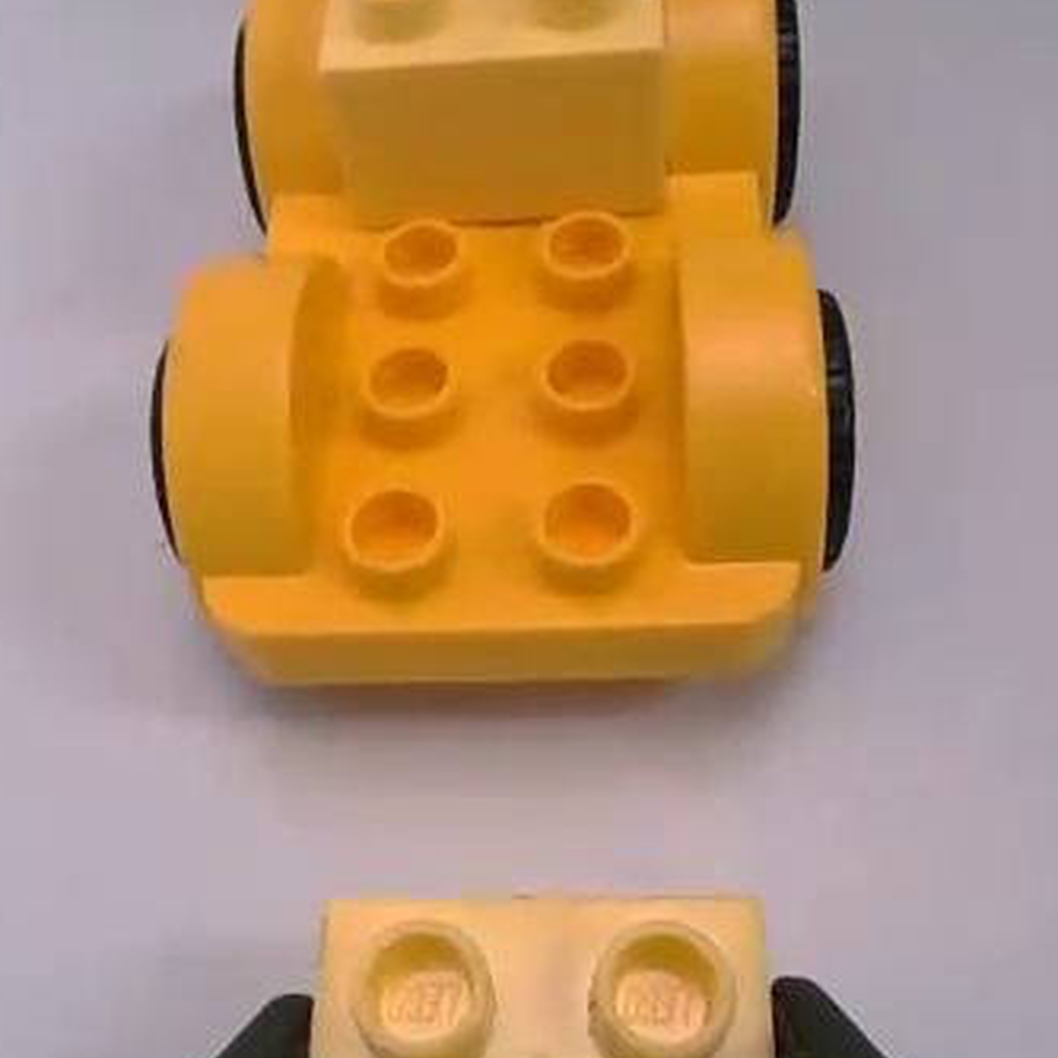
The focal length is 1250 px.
measured depth of the yellow block near column 465, row 452: 11.0 cm
the yellow block near column 465, row 452 grip opening: 5.5 cm
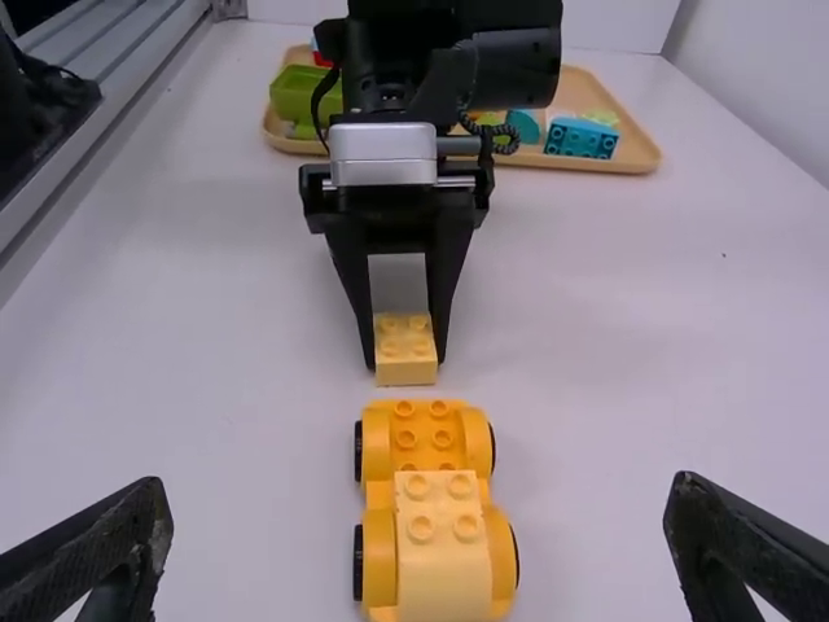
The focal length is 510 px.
measured depth of the blue block near column 571, row 136: 46.3 cm
the blue block near column 571, row 136 grip opening: 3.2 cm
